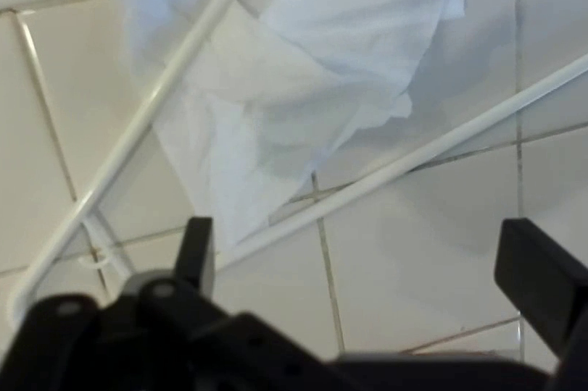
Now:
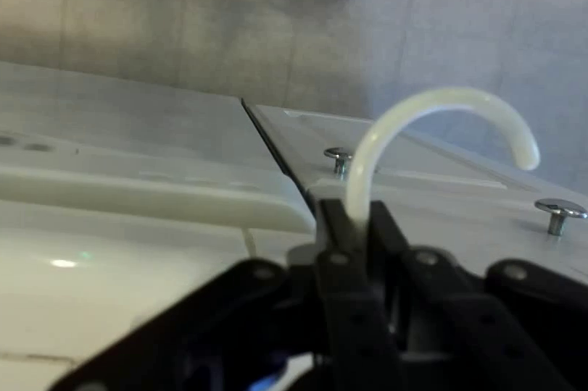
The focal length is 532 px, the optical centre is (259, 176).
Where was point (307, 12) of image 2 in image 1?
out of view
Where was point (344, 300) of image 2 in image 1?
on the gripper
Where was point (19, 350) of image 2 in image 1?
out of view
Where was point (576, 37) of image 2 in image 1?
out of view
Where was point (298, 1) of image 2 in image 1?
out of view
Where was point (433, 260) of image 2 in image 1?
on the gripper
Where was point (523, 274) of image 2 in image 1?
on the gripper
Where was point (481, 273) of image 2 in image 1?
on the gripper
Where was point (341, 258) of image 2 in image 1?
on the gripper
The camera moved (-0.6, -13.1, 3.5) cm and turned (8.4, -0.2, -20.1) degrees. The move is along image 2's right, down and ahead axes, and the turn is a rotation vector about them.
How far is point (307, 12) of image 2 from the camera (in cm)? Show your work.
Match in image 1: out of view, so can't triangulate
Depth ≈ 110.1 cm
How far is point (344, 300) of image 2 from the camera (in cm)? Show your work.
Match in image 1: it moves with the camera, so can't triangulate
Depth ≈ 10.4 cm
